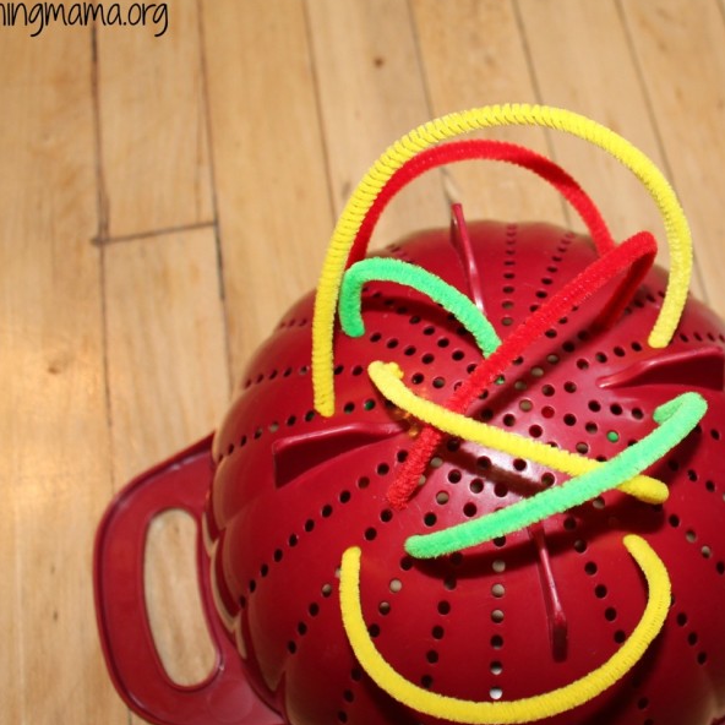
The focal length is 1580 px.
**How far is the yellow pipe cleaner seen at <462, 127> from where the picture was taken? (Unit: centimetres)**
approximately 51.9 cm

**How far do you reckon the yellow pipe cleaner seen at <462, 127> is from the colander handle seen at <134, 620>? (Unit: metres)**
approximately 0.271 m

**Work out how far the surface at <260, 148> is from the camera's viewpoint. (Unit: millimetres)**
approximately 751 mm

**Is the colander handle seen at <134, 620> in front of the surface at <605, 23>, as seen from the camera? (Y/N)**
Y

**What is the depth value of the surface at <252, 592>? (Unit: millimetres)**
approximately 576 mm

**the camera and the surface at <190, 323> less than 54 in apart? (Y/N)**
Y

